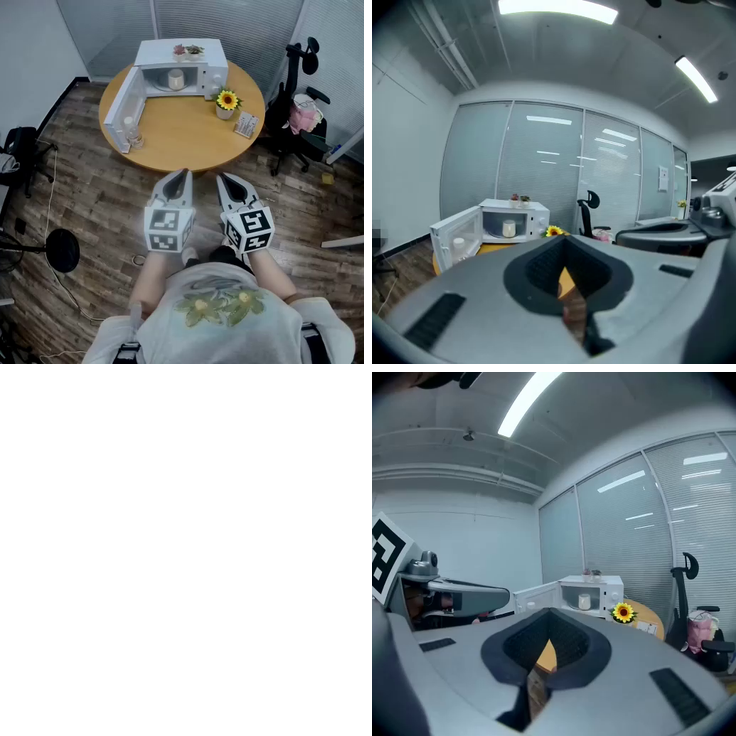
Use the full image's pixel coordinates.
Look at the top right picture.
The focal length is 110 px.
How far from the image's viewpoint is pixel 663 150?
1561 mm

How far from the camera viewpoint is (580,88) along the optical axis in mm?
1498

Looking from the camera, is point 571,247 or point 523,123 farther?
point 523,123

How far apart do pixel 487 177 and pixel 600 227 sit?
169.0 centimetres

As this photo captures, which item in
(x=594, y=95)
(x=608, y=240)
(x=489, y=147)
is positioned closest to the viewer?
(x=608, y=240)

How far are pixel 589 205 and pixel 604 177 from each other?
0.574 m

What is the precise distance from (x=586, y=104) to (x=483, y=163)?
5.948ft

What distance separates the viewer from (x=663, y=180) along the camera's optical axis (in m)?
1.527

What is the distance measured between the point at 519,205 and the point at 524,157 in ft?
2.904

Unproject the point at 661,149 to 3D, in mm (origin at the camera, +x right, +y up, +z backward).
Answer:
(2237, 696, -1559)

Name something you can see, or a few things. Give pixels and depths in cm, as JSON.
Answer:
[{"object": "cup", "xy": [507, 228], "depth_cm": 63.4}]

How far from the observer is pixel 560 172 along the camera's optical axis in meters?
1.413

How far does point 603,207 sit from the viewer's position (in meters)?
1.418

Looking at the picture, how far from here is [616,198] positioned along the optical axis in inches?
56.54

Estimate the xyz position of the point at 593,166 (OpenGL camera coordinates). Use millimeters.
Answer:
(552, 218, -1434)

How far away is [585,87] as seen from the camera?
1.507 metres

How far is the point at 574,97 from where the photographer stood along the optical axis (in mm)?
1478

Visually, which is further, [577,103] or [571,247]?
[577,103]
